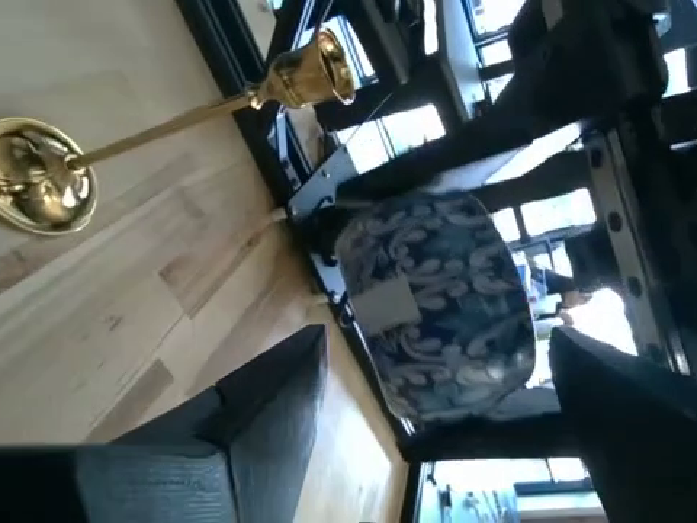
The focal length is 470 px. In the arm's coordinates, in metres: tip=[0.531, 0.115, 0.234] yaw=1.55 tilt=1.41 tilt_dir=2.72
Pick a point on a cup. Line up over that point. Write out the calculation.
Cup: pixel (437, 307)
Where the gripper would land: (449, 342)
Offset right in the image ~ -0.012 m
Offset up in the image ~ 0.001 m
Image right, in the arm's axes = (cos(yaw), sin(yaw)) = (cos(1.55), sin(1.55)) = (0.021, 1.000)
Image up, in the arm's axes = (-sin(yaw), cos(yaw)) = (-1.000, 0.021)
Move = offset right * image right + offset up * image up = -0.012 * (0.021, 1.000) + 0.001 * (-1.000, 0.021) = (-0.001, -0.012) m
Goal = tip + move = (0.531, 0.115) + (-0.001, -0.012) = (0.530, 0.103) m
Distance to move = sqrt((-0.001)**2 + (-0.012)**2) = 0.012 m
Lined up already (within 0.02 m)? 0.012 < 0.02, so yes
